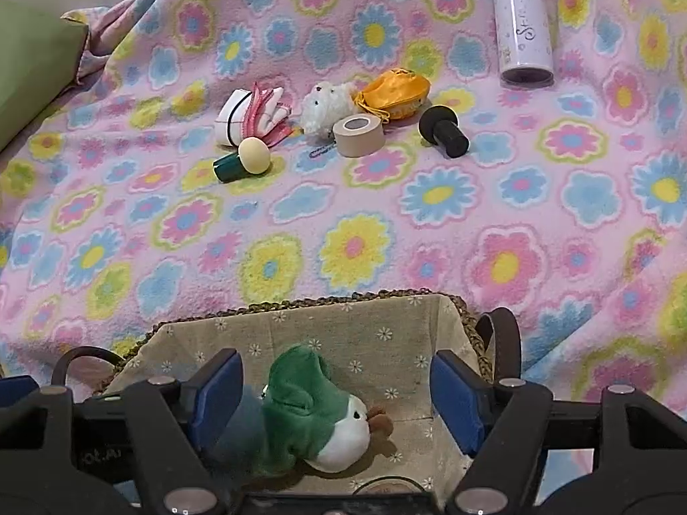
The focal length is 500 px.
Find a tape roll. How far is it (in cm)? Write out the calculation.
Position in the image: (361, 134)
Edges: (336, 141), (382, 128)
Size in the image = √((382 - 336)² + (141 - 128)²) = 48 px
Physical size ≈ 4.7 cm
Depth = focal length × physical size / size in the image = 500 × 4.7 / 48 = 49.0 cm
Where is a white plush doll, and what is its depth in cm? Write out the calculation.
Position in the image: (327, 104)
Edges: (302, 111), (356, 112)
Size in the image = √((356 - 302)² + (112 - 111)²) = 54 px
Physical size ≈ 5.7 cm
Depth = focal length × physical size / size in the image = 500 × 5.7 / 54 = 52.8 cm
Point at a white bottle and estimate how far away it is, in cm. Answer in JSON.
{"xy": [524, 40], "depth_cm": 48.8}
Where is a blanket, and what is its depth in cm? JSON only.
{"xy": [634, 203], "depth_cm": 32.7}
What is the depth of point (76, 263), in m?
0.453
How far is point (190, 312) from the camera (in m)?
0.375
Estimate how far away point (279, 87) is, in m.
0.560
